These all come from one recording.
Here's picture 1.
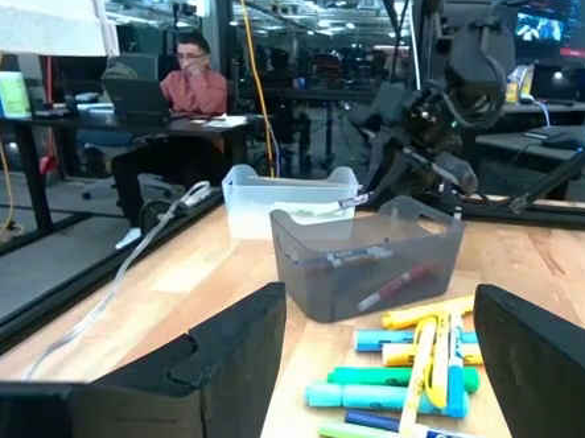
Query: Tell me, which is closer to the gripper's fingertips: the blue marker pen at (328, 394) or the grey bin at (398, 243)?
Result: blue marker pen
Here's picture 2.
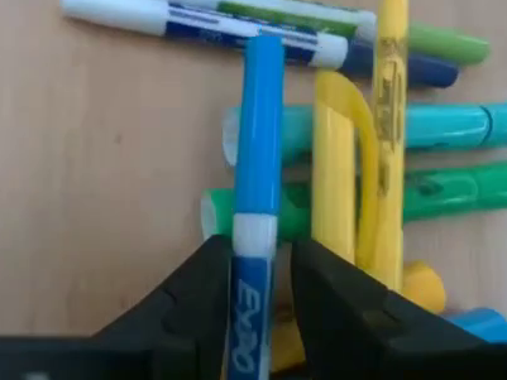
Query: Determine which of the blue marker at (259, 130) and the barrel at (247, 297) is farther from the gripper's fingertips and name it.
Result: blue marker
